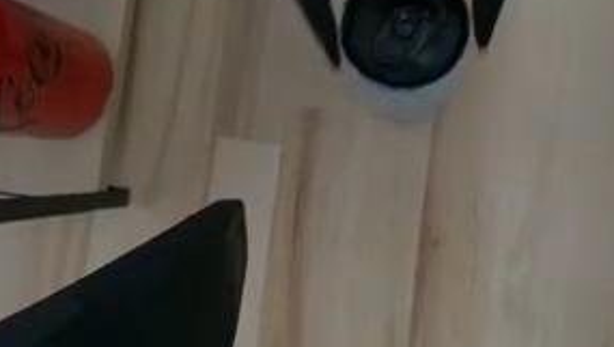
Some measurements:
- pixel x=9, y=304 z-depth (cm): 46.6
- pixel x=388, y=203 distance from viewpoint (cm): 43.4
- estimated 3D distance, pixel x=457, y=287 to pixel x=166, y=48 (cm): 23.6
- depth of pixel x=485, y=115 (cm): 42.6
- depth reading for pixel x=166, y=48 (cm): 45.4
